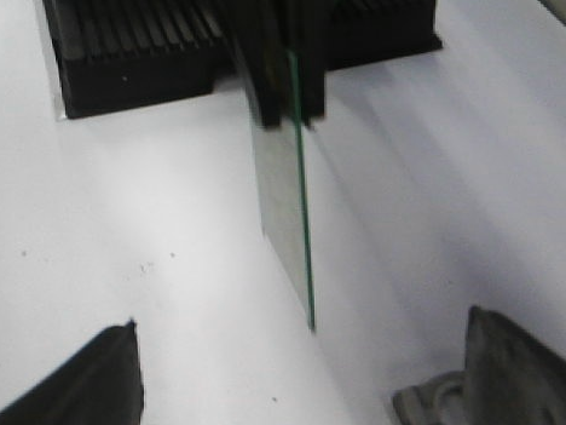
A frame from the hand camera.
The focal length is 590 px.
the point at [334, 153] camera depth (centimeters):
37
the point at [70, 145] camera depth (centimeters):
36
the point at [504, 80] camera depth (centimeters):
42
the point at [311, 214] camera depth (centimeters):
34
